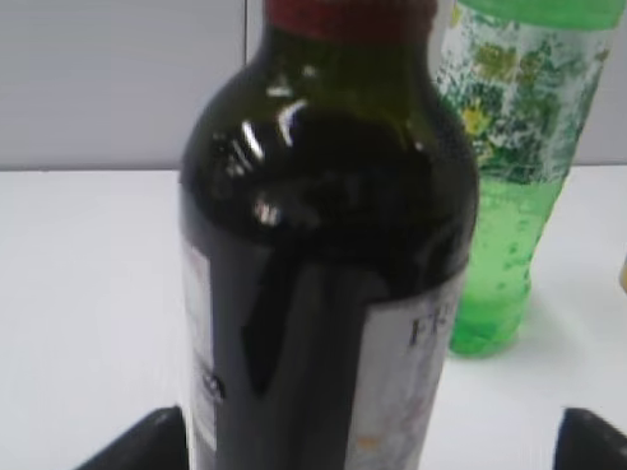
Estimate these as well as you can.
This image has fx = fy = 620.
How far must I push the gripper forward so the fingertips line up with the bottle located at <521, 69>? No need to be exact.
To be level with the bottle located at <521, 69>, the gripper must still advance 130 millimetres.
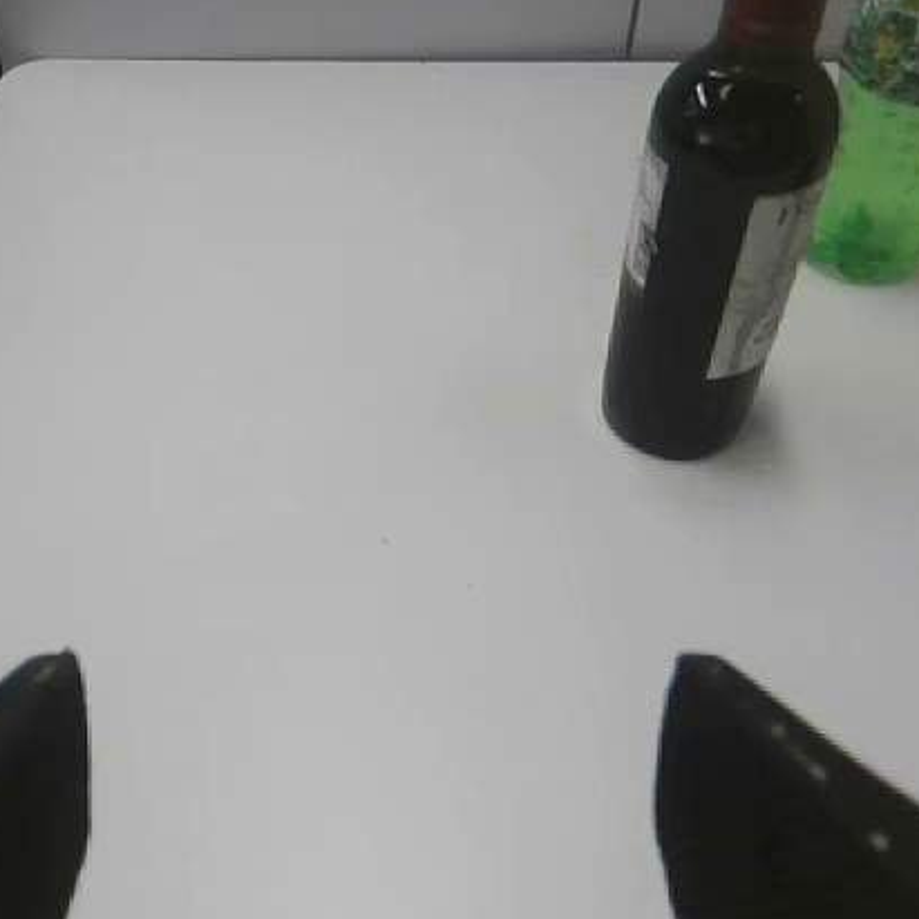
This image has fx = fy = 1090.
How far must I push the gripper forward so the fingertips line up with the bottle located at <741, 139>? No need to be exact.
To be level with the bottle located at <741, 139>, the gripper must still advance 244 millimetres.
